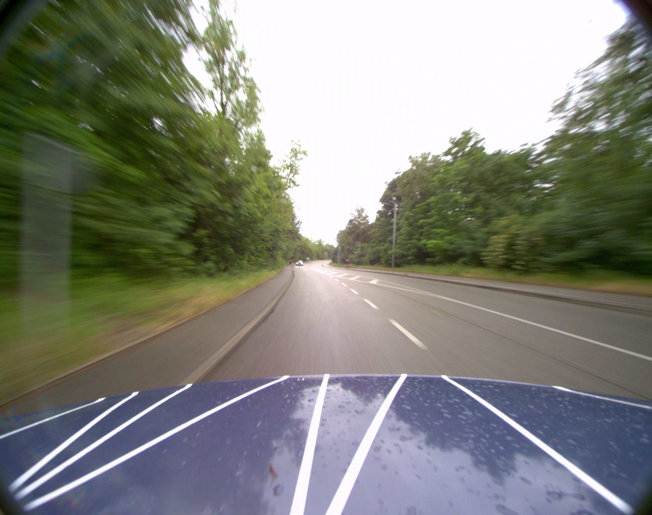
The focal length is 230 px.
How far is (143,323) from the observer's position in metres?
4.79

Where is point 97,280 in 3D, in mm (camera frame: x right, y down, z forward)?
(-5831, 521, 5802)

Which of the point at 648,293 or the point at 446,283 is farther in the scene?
the point at 446,283

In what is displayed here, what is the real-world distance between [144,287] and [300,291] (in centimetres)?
642

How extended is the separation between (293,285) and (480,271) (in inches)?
501

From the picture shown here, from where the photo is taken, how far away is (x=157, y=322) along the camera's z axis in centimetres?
487

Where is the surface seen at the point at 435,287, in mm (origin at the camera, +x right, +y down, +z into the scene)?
(5497, 1412, 11641)

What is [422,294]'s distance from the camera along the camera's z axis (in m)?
9.86

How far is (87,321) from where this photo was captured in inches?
166

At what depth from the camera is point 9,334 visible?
123 inches

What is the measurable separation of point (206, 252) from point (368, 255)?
35.4m

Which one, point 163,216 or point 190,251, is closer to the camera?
point 163,216

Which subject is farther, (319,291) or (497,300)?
(319,291)

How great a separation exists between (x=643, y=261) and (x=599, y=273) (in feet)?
3.90

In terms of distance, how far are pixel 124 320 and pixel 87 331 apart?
0.79 metres

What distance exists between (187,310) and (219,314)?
0.76m

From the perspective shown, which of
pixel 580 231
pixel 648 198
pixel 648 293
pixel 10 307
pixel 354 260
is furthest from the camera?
pixel 354 260

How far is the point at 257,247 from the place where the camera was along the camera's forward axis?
18.1 meters

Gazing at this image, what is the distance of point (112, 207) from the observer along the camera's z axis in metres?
5.76

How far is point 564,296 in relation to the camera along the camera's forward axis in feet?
26.0

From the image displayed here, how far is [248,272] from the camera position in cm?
1443

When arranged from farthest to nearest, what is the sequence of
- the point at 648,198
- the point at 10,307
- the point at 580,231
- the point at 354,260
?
the point at 354,260
the point at 580,231
the point at 648,198
the point at 10,307

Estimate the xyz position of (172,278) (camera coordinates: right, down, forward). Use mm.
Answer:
(-5026, 588, 7415)
